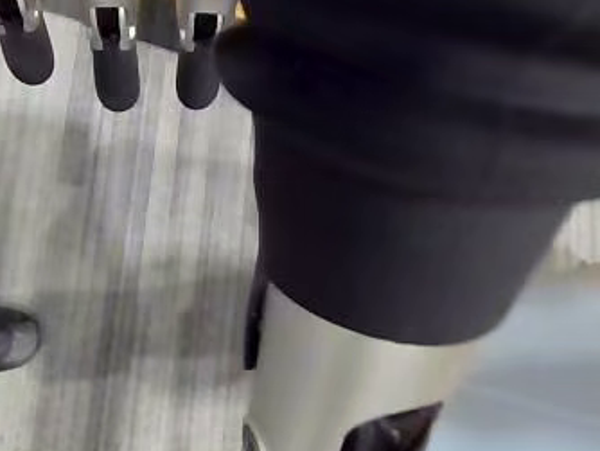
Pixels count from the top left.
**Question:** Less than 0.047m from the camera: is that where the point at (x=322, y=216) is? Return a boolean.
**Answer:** False

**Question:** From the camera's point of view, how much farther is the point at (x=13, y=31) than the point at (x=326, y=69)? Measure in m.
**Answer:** The depth of the point at (x=13, y=31) exceeds that of the point at (x=326, y=69) by 0.078m.

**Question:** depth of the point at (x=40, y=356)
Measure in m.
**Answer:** The point at (x=40, y=356) lies at roughly 0.557m from the camera.

